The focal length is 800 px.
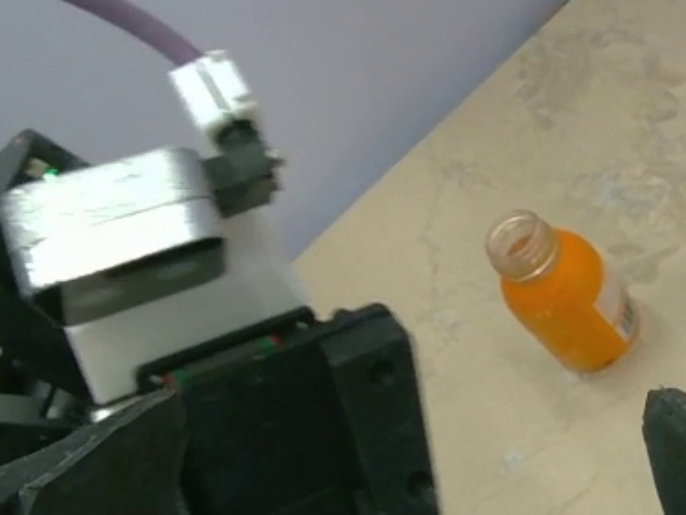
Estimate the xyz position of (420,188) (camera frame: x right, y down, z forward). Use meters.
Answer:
(0.072, -0.063, 0.726)

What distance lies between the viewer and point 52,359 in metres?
0.29

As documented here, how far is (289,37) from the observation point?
2.313ft

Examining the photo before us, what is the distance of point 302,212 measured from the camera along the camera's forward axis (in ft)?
2.62

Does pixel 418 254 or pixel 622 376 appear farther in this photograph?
pixel 418 254

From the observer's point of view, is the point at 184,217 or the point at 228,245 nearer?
the point at 184,217

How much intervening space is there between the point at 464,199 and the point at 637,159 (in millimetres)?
156

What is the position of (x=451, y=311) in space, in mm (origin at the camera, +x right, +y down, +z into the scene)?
(85, 42, 615)

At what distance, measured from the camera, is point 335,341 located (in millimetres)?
211

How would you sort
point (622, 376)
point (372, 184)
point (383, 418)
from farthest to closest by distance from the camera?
point (372, 184) → point (622, 376) → point (383, 418)

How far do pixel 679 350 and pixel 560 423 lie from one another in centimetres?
8.8

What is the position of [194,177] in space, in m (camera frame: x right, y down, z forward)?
(-0.032, -0.018, 0.179)

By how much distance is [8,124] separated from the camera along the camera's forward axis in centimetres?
67.5

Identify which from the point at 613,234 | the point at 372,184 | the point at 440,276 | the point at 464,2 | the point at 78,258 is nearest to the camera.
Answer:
the point at 78,258

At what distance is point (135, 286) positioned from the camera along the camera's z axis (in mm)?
189

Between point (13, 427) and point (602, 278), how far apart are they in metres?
0.32

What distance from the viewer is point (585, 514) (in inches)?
17.99

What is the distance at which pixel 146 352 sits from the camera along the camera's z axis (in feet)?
0.70

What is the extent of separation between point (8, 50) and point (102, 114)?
0.09m

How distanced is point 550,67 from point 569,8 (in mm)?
77

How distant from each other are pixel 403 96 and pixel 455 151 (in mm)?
86

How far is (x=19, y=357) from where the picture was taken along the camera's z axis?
0.951 ft
